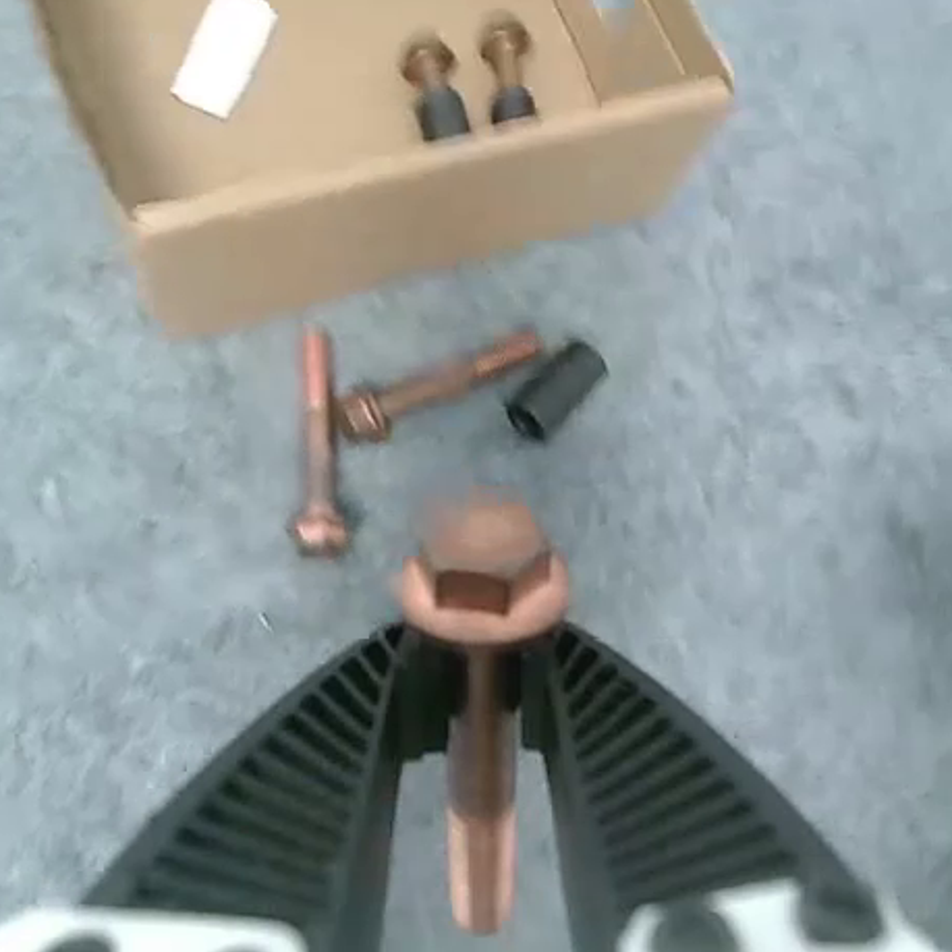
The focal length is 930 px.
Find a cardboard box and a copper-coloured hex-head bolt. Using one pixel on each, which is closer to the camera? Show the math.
Cardboard box: pixel (308, 198), depth ~ 25.6 cm
Copper-coloured hex-head bolt: pixel (482, 588), depth ~ 11.7 cm
Depths: 11.7 < 25.6
Answer: copper-coloured hex-head bolt
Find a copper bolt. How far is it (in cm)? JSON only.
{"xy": [366, 411], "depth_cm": 29.3}
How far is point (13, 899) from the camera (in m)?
0.246
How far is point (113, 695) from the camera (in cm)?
26.7
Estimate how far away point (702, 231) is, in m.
0.364
